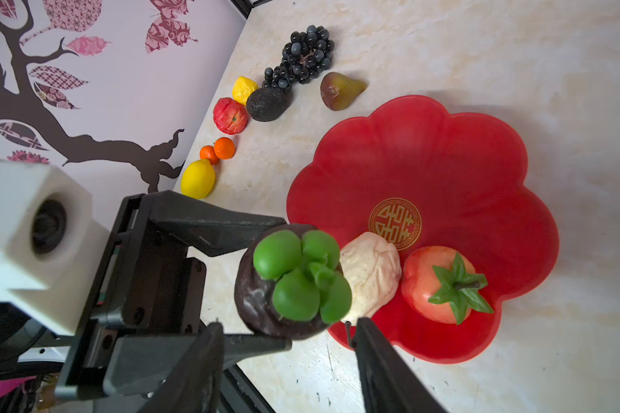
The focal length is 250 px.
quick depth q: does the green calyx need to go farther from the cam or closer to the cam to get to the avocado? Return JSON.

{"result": "farther"}

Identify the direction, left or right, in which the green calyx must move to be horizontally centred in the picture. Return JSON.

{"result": "left"}

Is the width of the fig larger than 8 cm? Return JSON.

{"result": false}

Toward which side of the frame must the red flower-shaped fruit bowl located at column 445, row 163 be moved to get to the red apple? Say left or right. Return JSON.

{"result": "left"}

